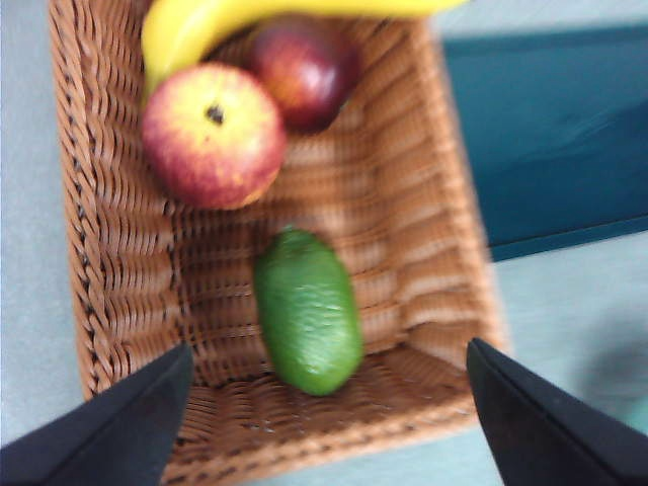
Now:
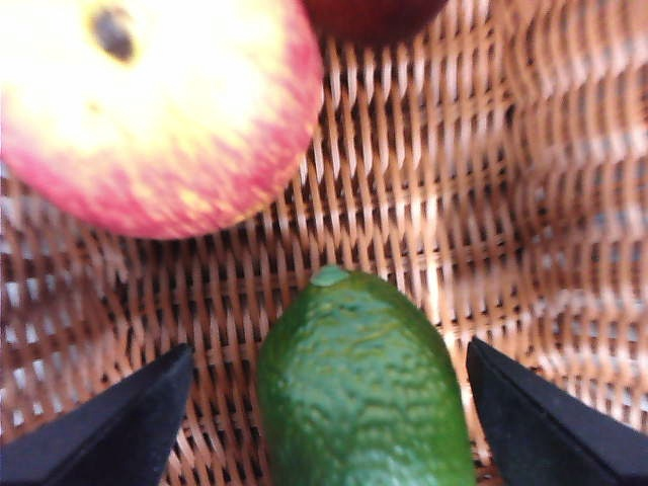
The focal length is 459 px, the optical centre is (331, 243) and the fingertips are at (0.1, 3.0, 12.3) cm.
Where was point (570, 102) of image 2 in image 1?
[401, 159]
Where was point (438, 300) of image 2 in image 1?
[346, 263]
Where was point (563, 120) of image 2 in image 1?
[399, 167]
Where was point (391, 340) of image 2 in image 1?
[319, 258]
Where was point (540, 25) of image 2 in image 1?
[386, 127]
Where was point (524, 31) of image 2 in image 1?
[381, 130]
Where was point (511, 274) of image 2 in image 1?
[384, 249]
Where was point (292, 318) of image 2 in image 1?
[271, 248]
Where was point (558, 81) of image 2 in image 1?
[397, 150]
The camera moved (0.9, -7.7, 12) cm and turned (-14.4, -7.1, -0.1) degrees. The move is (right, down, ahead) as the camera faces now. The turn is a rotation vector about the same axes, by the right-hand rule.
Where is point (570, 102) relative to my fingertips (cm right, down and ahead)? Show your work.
In image 1: (401, 159)
Lens distortion: small
With the camera's turn undone = (401, 159) rotated by (14.4, 7.1, 0.1) degrees = (470, 27)
Shift in x = 470 − 570 = -100 px
Pixels from centre = 470 − 331 = 139 px
Depth = (focal length × move right − pixels from centre × move ahead) ÷ shift = (459 × 0.9 − 139 × 12) ÷ (-100) = (413.1 − 1668) ÷ (-100) = -1254.9 ÷ (-100) = 12.5 cm
Right of the camera = (x − centre x) × depth ÷ focal length = (570 − 331) × 12.5 ÷ 459 = 6.5 cm
Down from the camera = (y − centre y) × depth ÷ focal length = (102 − 243) × 12.5 ÷ 459 = -3.8 cm
From the fingertips = (right, down, depth) − fingertips = (6.5, -3.8, 12.5) − (0.1, 3.0, 12.3) = (6.4, -6.8, 0.2) cm
If I closed now, would that point be between the fingertips? no
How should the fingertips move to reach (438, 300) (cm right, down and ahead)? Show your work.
In image 1: (346, 263)
Lens distortion: small
With the camera's turn undone = (346, 263) rotated by (14.4, 7.1, 0.1) degrees = (405, 146)
Shift in y = 146 − 300 = -154 px
Pixels from centre = 146 − 243 = -97 px
Depth = (focal length × move down − pixels from centre × move ahead) ÷ shift = (459 × (-7.7) − (-97) × 12) ÷ (-154) = (-3534.3 − (-1164)) ÷ (-154) = -2370.3 ÷ (-154) = 15.4 cm
Right of the camera = (x − centre x) × depth ÷ focal length = (438 − 331) × 15.4 ÷ 459 = 3.6 cm
Down from the camera = (y − centre y) × depth ÷ focal length = (300 − 243) × 15.4 ÷ 459 = 1.9 cm
From the fingertips = (right, down, depth) − fingertips = (3.6, 1.9, 15.4) − (0.1, 3.0, 12.3) = (3.5, -1.1, 3.1) cm
If I closed now, would that point be between the fingertips? no
